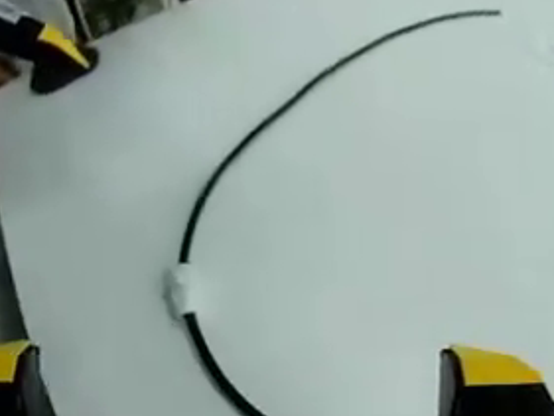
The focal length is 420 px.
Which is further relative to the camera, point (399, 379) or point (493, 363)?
point (399, 379)

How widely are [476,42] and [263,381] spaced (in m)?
0.44

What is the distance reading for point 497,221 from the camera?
0.887ft

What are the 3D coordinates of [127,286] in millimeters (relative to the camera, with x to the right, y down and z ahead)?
(-98, 55, 263)

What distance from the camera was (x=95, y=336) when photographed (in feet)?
0.78

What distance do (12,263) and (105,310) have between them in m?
0.10

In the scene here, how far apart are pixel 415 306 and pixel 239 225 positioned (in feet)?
0.43

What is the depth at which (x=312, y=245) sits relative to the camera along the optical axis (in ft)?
0.90

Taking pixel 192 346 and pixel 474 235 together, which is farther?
pixel 474 235

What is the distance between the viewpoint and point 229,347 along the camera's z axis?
23.2 cm

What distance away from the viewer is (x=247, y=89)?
40.6cm

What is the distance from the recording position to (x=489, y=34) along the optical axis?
1.475ft

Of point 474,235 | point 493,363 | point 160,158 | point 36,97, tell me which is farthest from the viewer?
point 36,97

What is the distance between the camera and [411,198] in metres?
0.29

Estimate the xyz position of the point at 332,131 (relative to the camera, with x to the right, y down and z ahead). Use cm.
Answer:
(4.8, -6.5, 35.1)

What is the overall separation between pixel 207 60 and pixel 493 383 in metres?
0.45

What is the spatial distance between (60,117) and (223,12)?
0.936 ft

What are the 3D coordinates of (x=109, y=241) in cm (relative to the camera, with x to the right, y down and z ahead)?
(-12.2, 2.7, 29.0)

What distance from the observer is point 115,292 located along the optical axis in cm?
26.0

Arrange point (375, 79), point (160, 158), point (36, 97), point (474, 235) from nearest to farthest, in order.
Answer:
point (474, 235)
point (160, 158)
point (375, 79)
point (36, 97)

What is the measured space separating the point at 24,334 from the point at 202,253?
15.2 cm

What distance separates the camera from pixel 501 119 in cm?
34.1
